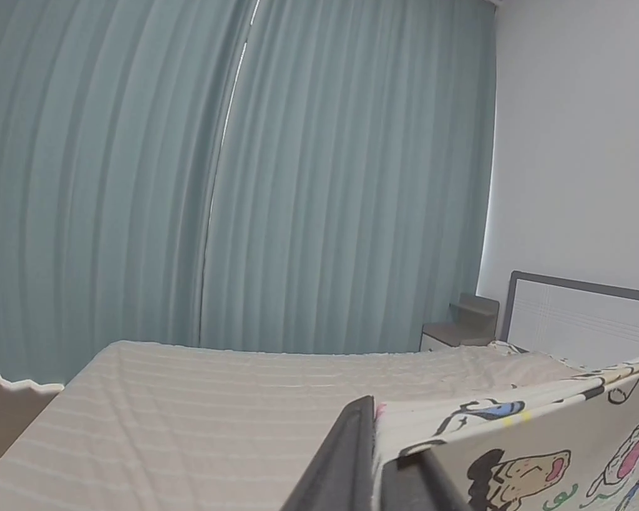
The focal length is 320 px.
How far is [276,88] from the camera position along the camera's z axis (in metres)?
1.53

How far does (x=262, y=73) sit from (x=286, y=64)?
0.454ft

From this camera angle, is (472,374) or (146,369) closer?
(146,369)

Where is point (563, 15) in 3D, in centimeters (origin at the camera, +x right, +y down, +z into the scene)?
(143.4, -147.9, 129.8)

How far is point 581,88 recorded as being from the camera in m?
1.25

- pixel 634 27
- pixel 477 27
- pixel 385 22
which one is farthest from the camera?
pixel 477 27

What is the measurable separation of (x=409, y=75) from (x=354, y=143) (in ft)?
1.95

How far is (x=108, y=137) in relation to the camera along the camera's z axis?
133.6cm

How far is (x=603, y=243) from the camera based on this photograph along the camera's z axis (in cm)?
114.3

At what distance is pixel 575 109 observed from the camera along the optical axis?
51.17 inches

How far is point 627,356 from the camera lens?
924 mm

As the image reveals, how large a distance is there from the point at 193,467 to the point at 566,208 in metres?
1.86

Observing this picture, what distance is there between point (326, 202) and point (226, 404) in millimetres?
1076

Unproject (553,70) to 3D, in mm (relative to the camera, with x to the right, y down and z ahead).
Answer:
(1360, -1112, 1420)

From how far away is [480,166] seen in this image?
1931 mm

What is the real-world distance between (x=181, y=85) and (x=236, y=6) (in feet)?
1.72

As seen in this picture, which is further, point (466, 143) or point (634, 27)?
point (466, 143)

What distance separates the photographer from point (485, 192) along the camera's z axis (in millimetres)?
1964

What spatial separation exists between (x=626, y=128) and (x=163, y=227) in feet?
7.28

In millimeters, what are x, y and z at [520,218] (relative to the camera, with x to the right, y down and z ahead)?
(1193, -214, 1685)

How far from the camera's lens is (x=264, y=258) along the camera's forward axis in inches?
62.77

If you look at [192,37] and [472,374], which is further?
[192,37]

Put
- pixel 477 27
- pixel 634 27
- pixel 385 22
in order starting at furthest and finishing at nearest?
pixel 477 27, pixel 385 22, pixel 634 27
